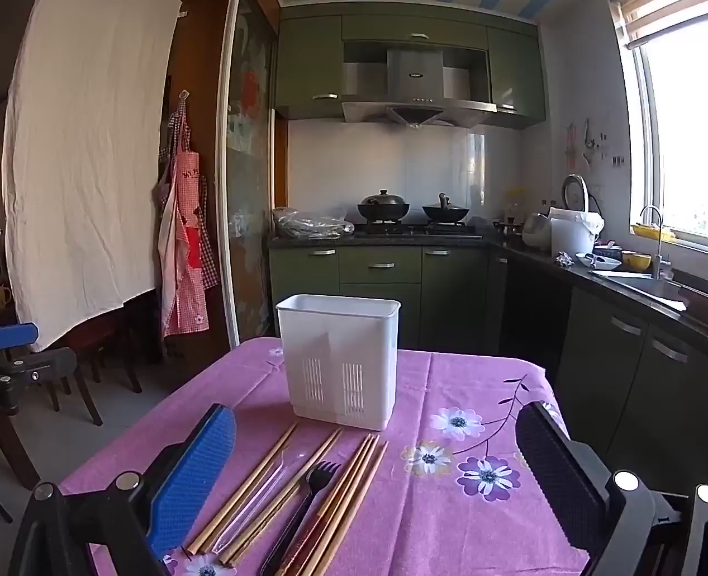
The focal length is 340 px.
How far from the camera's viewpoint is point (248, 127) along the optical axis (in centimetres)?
161.2

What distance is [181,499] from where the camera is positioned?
0.226 ft

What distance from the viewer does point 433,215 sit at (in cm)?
210.8

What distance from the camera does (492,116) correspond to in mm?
1947

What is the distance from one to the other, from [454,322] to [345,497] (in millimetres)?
1827

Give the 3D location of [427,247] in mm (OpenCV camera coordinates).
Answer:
(413, -231, 1905)

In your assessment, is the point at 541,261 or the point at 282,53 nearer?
the point at 541,261

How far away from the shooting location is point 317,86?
1.853 m

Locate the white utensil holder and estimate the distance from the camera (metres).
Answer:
[339, 359], 0.397 metres

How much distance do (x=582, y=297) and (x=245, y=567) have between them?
1.152 meters

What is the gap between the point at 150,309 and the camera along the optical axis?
2.081 m

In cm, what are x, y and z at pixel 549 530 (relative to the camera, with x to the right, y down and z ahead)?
(18.3, 22.6, 22.5)

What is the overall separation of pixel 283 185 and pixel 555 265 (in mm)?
1806

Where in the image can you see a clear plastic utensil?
(268, 485)

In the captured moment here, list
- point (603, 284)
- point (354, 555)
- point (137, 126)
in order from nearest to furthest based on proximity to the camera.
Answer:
point (354, 555), point (603, 284), point (137, 126)

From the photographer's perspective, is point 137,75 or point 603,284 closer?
point 603,284

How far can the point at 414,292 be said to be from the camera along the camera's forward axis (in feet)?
6.482

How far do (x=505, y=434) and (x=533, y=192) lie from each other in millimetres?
2187

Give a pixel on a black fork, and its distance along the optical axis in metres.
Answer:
[300, 510], 0.281 metres

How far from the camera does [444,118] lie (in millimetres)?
2080
